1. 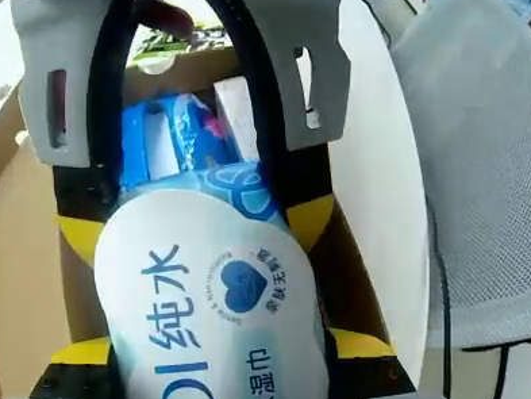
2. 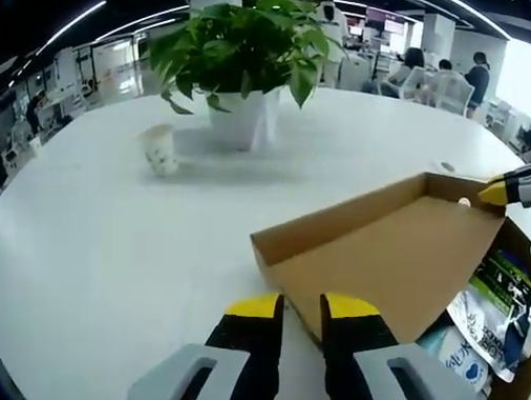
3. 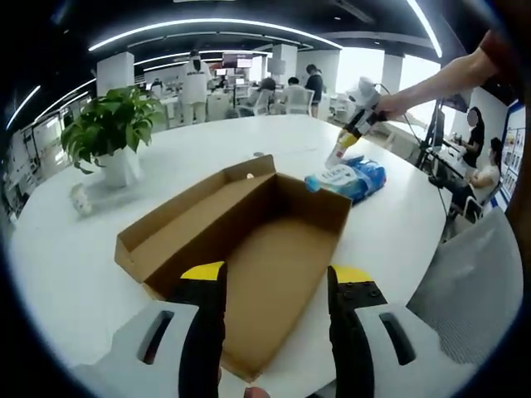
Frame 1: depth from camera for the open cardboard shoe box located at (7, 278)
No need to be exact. The open cardboard shoe box located at (7, 278) has a depth from the camera of 14 cm.
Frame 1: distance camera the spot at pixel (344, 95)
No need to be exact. The estimated depth of the spot at pixel (344, 95) from the camera is 9 cm.
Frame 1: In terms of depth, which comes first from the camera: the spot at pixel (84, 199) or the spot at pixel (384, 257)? Of the spot at pixel (84, 199) and the spot at pixel (384, 257), the lower depth value goes to the spot at pixel (84, 199).
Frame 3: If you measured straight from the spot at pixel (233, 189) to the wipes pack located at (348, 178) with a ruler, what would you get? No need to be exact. The vector from the spot at pixel (233, 189) to the wipes pack located at (348, 178) has a length of 26 cm.
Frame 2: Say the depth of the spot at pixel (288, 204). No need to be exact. Relative to the camera, the spot at pixel (288, 204) sits at a depth of 33 cm.
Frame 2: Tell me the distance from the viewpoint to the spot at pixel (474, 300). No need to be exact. The spot at pixel (474, 300) has a depth from the camera of 12 cm.
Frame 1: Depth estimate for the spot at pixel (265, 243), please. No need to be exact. The picture puts the spot at pixel (265, 243) at a depth of 10 cm.
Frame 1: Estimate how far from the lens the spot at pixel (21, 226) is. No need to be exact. The spot at pixel (21, 226) has a depth from the camera of 15 cm.
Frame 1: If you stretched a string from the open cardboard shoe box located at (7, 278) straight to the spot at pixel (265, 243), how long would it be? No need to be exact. From the open cardboard shoe box located at (7, 278) to the spot at pixel (265, 243) it is 20 cm.
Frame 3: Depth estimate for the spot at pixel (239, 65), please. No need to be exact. Looking through the camera, the spot at pixel (239, 65) is about 276 cm away.
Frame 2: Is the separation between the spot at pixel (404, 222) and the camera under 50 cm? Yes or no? yes
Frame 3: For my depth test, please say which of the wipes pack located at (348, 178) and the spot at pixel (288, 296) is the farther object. Measured from the camera, the farther of the wipes pack located at (348, 178) and the spot at pixel (288, 296) is the wipes pack located at (348, 178).
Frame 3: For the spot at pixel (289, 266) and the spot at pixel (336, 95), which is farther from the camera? For the spot at pixel (289, 266) versus the spot at pixel (336, 95), the deeper object is the spot at pixel (336, 95).
